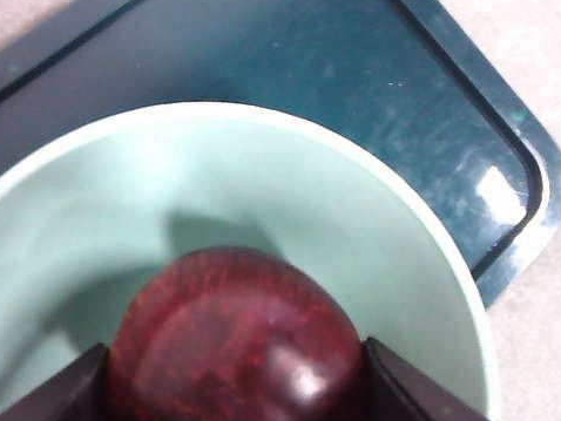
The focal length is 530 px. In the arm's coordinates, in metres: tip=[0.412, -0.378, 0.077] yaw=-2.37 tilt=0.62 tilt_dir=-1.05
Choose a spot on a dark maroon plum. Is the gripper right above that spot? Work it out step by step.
Dark maroon plum: pixel (235, 379)
Where the gripper would land: (242, 356)
Error right in the picture ≈ -0.006 m
Error up in the picture ≈ -0.004 m
Picture right, in the arm's axes = (cos(yaw), sin(yaw)) = (cos(-2.37), sin(-2.37)) = (-0.717, -0.697)
Picture up, in the arm's axes = (-sin(yaw), cos(yaw)) = (0.697, -0.717)
Move = error right * picture right + error up * picture up = -0.006 * (-0.717, -0.697) + (-0.004) * (0.697, -0.717) = (0.002, 0.007) m
New position = tip + move = (0.412, -0.378) + (0.002, 0.007) = (0.414, -0.371) m
Distance to move = sqrt(0.002^2 + 0.007^2) = 0.007 m
Lined up (within 0.02 m)? 0.007 < 0.02, so yes
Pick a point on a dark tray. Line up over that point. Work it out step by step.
Dark tray: pixel (324, 41)
Where the gripper would land: (242, 356)
Error right in the picture ≈ 0.036 m
Error up in the picture ≈ 0.107 m
Picture right, in the arm's axes = (cos(yaw), sin(yaw)) = (cos(-2.37), sin(-2.37)) = (-0.717, -0.697)
Picture up, in the arm's axes = (-sin(yaw), cos(yaw)) = (0.697, -0.717)
Move = error right * picture right + error up * picture up = 0.036 * (-0.717, -0.697) + 0.107 * (0.697, -0.717) = (0.049, -0.102) m
New position = tip + move = (0.412, -0.378) + (0.049, -0.102) = (0.461, -0.480) m
Distance to move = sqrt(0.049^2 + (-0.102)^2) = 0.113 m
Lined up to begin with (within 0.02 m)? 0.113 >= 0.02, so no
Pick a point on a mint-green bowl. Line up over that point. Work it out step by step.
Mint-green bowl: pixel (205, 169)
Where the gripper would land: (242, 356)
Error right in the picture ≈ -0.008 m
Error up in the picture ≈ 0.048 m
Picture right, in the arm's axes = (cos(yaw), sin(yaw)) = (cos(-2.37), sin(-2.37)) = (-0.717, -0.697)
Picture up, in the arm's axes = (-sin(yaw), cos(yaw)) = (0.697, -0.717)
Move = error right * picture right + error up * picture up = -0.008 * (-0.717, -0.697) + 0.048 * (0.697, -0.717) = (0.039, -0.029) m
New position = tip + move = (0.412, -0.378) + (0.039, -0.029) = (0.451, -0.407) m
Distance to move = sqrt(0.039^2 + (-0.029)^2) = 0.049 m
Lined up to begin with (within 0.02 m)? 0.049 >= 0.02, so no
